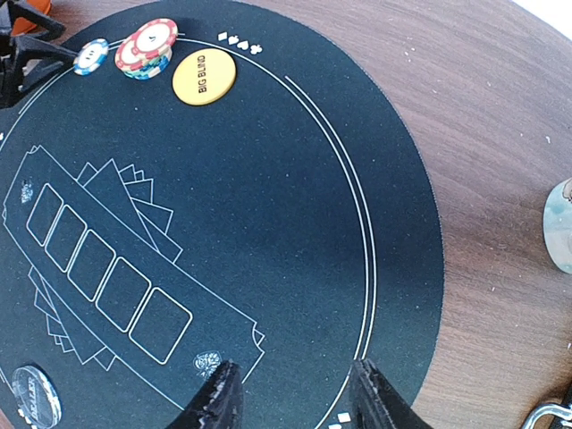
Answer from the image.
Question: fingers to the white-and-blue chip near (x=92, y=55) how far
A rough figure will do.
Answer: 0.30m

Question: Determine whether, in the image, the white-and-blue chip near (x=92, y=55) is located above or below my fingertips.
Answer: above

